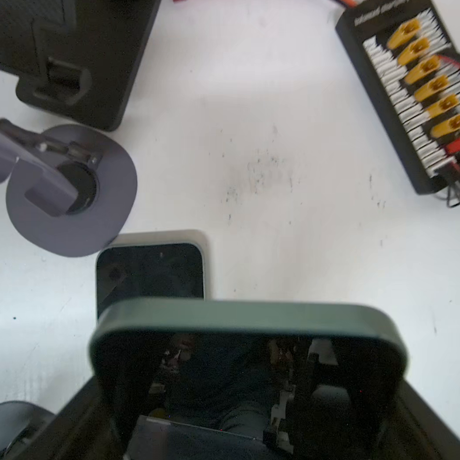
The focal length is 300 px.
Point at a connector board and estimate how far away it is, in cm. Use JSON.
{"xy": [432, 108], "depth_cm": 21.6}
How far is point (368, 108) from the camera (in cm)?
23.4
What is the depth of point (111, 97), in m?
0.213
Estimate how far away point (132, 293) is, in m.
0.205
